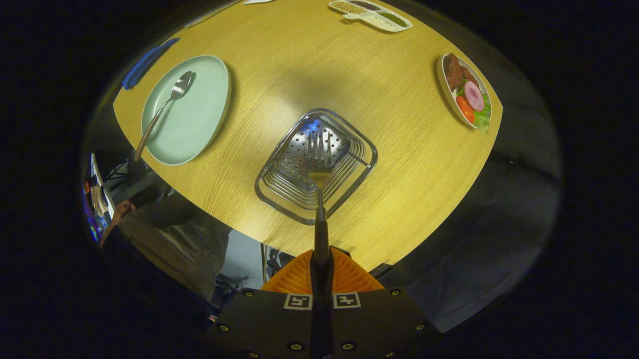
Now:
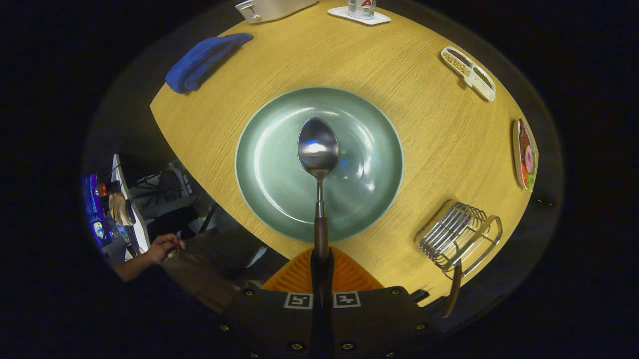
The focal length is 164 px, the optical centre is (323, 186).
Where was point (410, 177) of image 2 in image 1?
[252, 102]
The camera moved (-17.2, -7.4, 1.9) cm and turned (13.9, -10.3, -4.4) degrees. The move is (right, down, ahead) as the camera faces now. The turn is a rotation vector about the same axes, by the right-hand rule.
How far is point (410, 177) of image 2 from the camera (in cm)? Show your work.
Match in image 1: (252, 102)
Lens distortion: too large to triangulate
Depth by eye: about 20.3 cm
